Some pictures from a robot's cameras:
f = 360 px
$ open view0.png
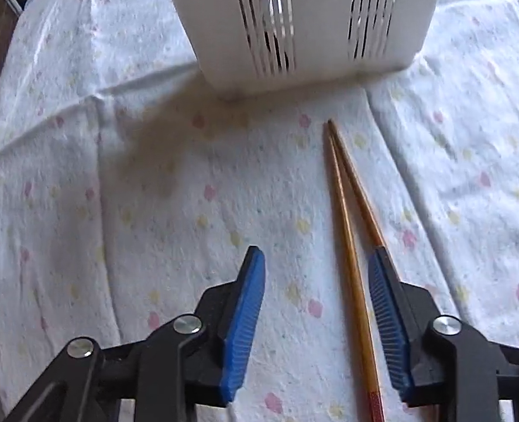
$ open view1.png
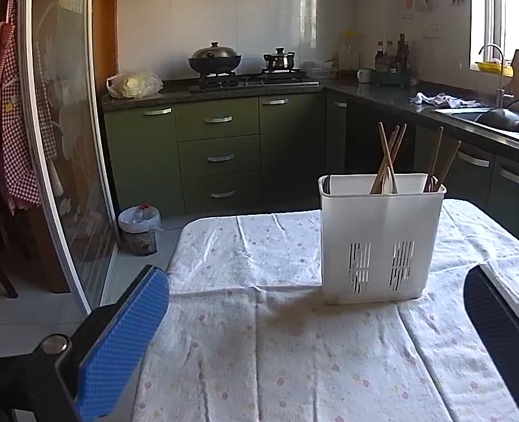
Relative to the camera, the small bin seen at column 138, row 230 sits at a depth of 73.5 inches.
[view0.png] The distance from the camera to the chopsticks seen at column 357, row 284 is 6.8 inches.
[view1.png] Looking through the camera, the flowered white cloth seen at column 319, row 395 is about 12.8 inches away.
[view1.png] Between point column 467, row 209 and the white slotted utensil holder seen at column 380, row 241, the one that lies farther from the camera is point column 467, row 209.
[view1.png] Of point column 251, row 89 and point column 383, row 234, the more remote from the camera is point column 251, row 89.
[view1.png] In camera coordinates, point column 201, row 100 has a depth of 74.0 inches.
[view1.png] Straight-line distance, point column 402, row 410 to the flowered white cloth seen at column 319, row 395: 3.3 inches.
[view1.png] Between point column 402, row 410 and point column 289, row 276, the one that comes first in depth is point column 402, row 410.
